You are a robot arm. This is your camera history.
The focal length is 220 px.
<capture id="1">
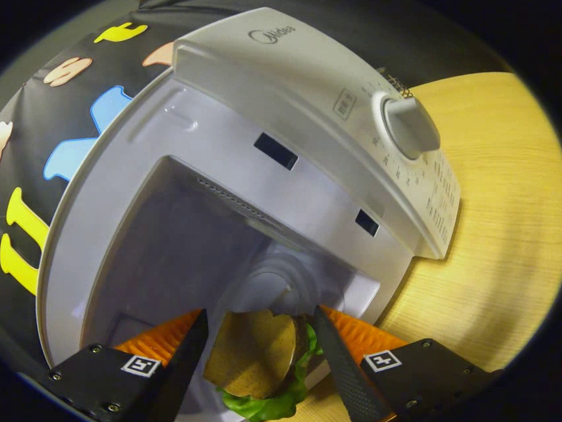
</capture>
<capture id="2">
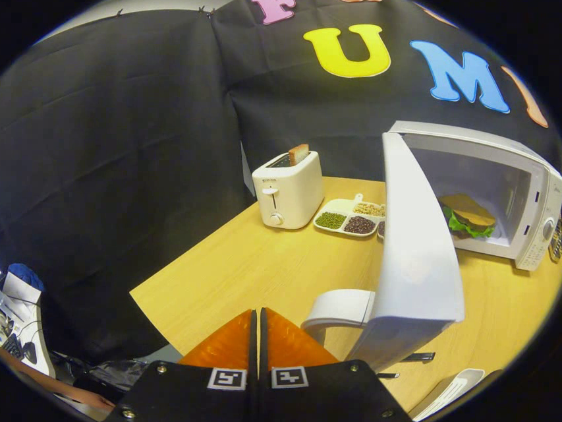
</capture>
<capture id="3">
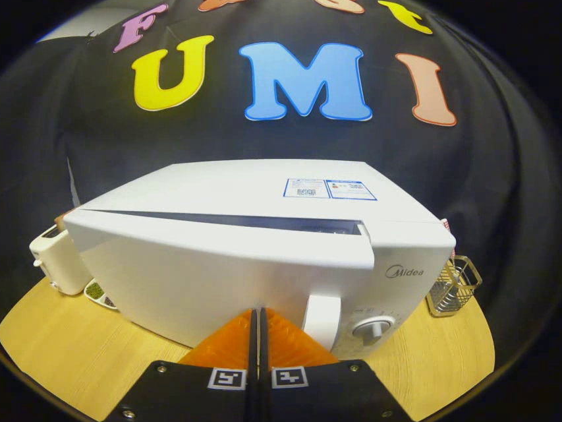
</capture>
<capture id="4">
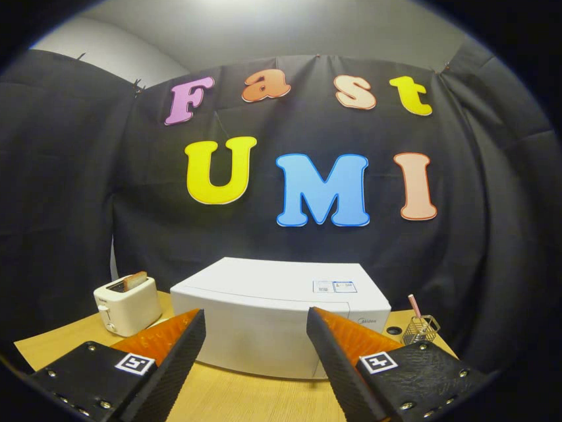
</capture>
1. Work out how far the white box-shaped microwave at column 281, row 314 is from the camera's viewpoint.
294 mm
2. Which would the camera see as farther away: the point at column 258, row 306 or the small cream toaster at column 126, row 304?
the small cream toaster at column 126, row 304
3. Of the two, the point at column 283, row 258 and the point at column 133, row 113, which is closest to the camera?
the point at column 283, row 258
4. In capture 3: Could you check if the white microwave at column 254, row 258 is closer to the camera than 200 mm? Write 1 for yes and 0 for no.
1
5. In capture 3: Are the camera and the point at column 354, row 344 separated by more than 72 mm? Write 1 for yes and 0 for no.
1
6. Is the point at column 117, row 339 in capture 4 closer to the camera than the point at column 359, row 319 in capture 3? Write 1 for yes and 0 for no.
0
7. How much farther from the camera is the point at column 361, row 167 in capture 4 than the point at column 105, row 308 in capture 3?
468 mm
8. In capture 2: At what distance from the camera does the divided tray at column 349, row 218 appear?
520 mm
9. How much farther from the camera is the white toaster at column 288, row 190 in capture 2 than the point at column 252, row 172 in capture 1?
377 mm
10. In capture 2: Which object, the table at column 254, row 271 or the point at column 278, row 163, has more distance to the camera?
the point at column 278, row 163
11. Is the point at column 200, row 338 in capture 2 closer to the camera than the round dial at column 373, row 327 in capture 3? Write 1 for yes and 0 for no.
0
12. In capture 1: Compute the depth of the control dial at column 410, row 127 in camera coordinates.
91 mm
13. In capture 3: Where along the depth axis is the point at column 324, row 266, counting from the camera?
111 mm
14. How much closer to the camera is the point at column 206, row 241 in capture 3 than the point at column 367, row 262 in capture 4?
598 mm
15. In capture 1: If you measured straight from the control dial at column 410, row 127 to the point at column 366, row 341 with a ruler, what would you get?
129 mm
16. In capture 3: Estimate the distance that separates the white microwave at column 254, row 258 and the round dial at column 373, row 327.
134 mm
